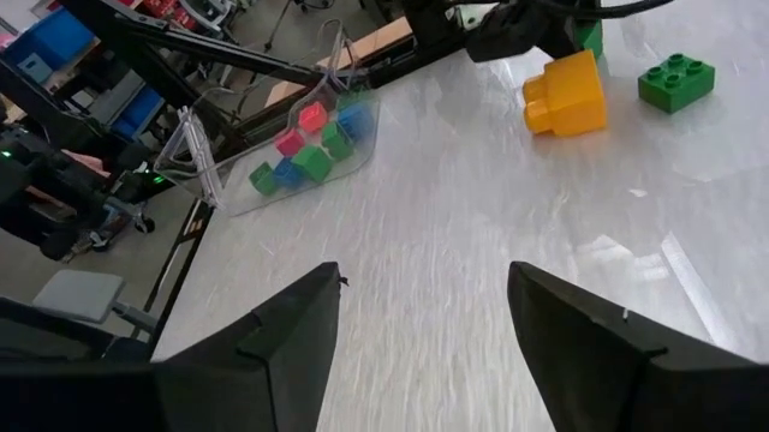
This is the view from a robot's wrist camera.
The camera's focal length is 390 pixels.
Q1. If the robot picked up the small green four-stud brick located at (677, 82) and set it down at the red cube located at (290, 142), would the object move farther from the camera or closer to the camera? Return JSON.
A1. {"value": "farther"}

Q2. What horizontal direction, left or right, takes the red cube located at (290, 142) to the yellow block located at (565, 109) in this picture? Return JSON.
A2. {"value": "right"}

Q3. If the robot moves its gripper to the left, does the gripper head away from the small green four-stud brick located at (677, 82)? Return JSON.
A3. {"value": true}

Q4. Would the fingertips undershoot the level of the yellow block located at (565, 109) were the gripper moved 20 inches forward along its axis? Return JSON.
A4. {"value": false}

